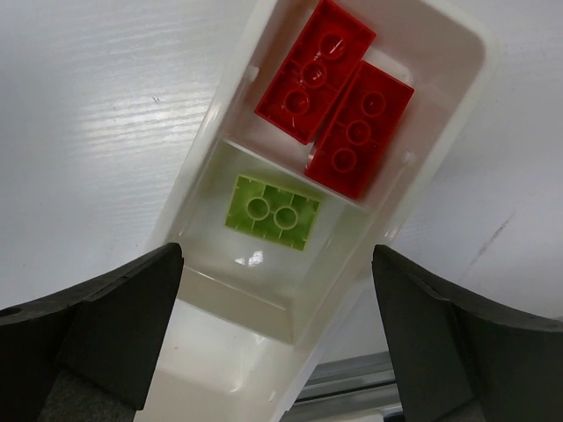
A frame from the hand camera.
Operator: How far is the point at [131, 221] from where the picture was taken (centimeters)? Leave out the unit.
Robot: 21.0
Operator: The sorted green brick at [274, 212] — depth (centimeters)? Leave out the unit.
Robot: 19.1
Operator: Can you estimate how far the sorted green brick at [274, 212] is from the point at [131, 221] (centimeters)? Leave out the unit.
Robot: 9.0
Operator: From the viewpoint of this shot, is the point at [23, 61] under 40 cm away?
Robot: yes
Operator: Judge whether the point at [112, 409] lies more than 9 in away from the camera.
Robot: no
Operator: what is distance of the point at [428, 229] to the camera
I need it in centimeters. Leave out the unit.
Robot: 22.2
